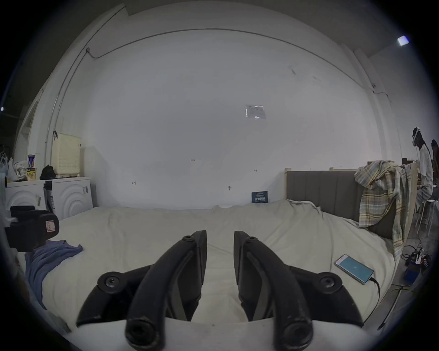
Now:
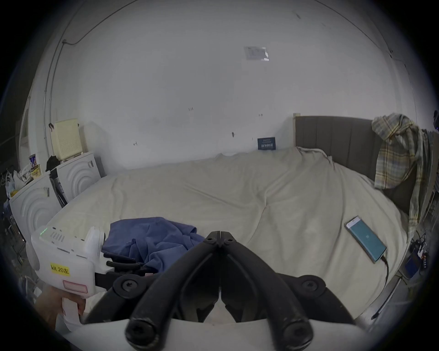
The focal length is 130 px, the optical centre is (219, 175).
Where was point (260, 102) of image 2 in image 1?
[255, 158]
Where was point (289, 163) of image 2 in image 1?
[282, 216]
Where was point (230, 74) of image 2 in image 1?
[231, 130]
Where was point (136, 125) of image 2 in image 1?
[138, 165]
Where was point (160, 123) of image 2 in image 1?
[161, 168]
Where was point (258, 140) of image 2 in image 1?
[252, 193]
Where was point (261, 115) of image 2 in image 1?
[256, 170]
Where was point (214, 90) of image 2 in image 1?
[215, 145]
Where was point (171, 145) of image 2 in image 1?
[169, 191]
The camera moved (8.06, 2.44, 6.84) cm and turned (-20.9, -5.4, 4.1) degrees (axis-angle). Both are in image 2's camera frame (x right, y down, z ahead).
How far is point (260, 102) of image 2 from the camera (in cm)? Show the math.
Match in image 1: (255, 158)
Lens distortion: too large to triangulate
Depth by eye ≈ 100.4 cm
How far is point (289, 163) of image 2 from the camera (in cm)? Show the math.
Match in image 1: (282, 216)
Lens distortion: too large to triangulate
Depth by eye ≈ 66.5 cm
